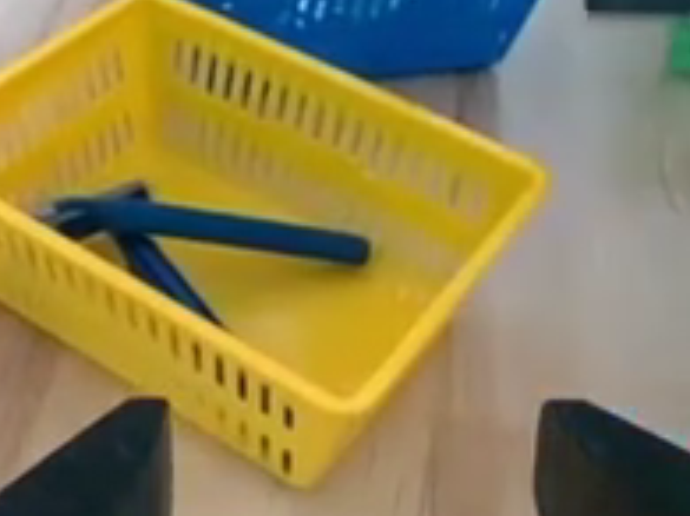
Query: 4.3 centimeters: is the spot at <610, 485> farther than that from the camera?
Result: Yep.
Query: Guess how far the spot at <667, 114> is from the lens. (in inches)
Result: 18.1 inches.
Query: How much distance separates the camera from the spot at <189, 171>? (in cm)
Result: 39.3 centimeters.
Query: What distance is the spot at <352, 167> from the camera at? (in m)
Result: 0.363 meters.
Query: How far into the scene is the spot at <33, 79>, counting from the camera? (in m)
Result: 0.338 meters.
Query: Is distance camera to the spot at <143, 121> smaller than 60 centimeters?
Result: Yep.
